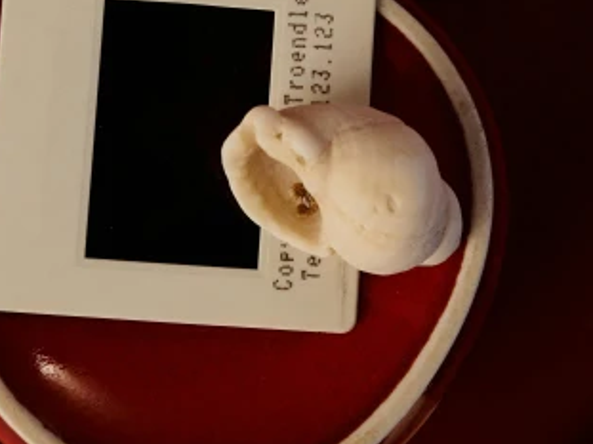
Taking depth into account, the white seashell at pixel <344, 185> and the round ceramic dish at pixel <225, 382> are 2.0 inches apart.
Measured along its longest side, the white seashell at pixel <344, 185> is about 1.2 inches.
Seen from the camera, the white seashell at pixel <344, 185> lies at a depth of 8.5 inches.
